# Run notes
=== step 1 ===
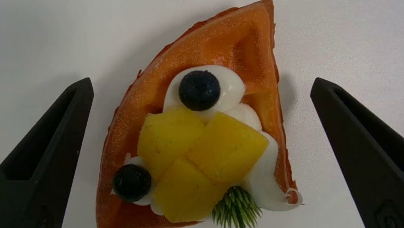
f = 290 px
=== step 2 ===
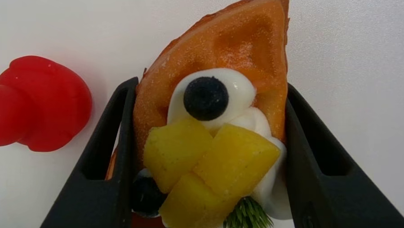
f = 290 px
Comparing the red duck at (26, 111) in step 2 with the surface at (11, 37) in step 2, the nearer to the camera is the red duck at (26, 111) in step 2.
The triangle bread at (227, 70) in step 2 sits 9.8 cm from the camera.
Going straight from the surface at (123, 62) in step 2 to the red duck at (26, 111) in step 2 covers 4.9 cm.
